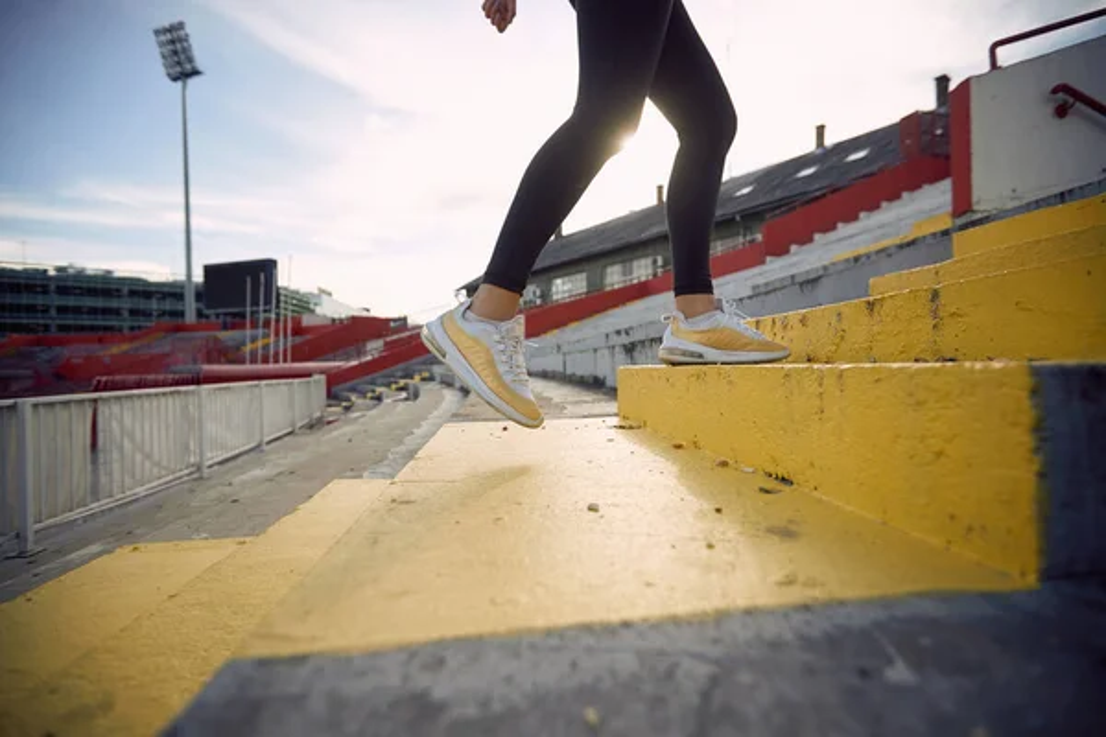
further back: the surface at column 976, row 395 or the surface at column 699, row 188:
the surface at column 699, row 188
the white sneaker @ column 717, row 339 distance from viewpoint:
1185mm
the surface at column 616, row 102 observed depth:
1063mm
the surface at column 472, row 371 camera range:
1133mm
